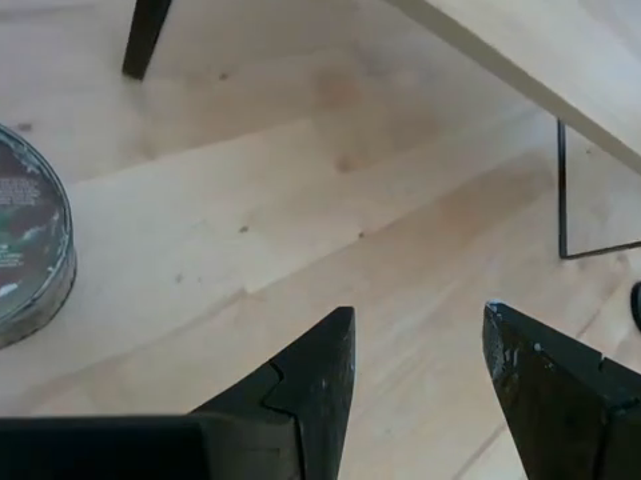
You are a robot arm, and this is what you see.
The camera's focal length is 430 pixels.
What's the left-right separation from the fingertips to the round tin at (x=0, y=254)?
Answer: Left: 12.9 cm
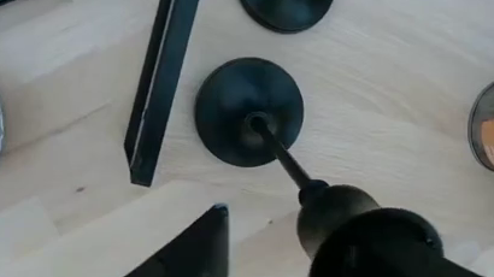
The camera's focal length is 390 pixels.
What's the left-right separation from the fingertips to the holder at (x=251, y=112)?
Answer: Left: 0.3 cm
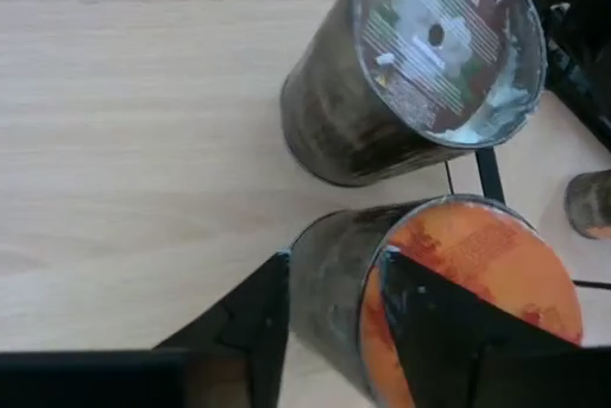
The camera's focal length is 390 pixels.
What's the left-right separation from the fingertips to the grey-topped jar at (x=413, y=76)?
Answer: Right: 2.9 cm
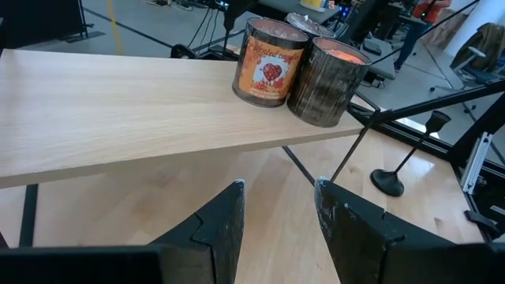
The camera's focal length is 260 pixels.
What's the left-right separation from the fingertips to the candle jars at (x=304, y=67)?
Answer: Right: 4.9 cm
